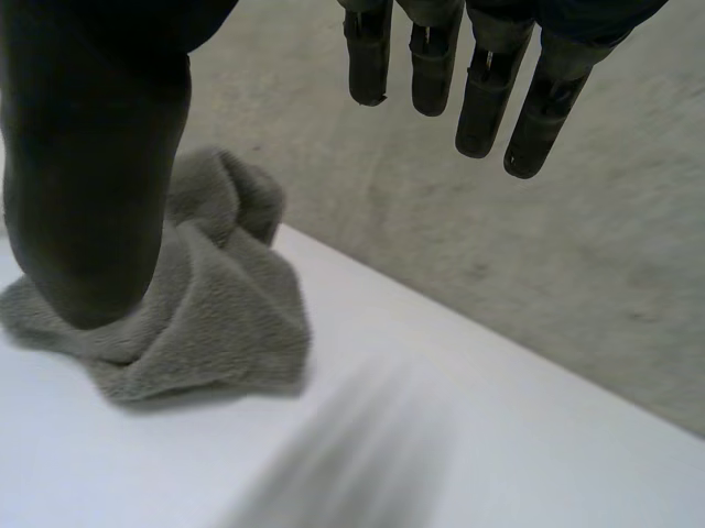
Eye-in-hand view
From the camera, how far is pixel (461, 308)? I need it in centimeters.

About 64.5 centimetres.

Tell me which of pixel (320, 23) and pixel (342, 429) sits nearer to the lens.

Pretty sure it's pixel (342, 429).

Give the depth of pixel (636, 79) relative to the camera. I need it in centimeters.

Roughly 50.2 centimetres from the viewpoint.

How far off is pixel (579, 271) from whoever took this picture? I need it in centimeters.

It's 56.8 centimetres away.

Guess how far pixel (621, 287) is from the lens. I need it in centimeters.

It's about 55.1 centimetres away.

